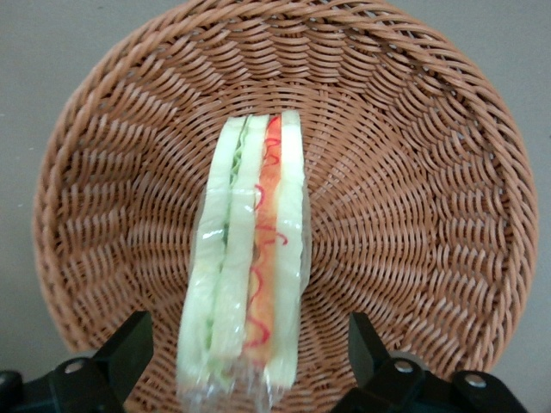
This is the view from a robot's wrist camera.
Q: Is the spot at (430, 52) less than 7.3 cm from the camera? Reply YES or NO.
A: NO
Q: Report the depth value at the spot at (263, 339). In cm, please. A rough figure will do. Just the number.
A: 13
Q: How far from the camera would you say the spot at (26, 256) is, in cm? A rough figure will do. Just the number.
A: 25
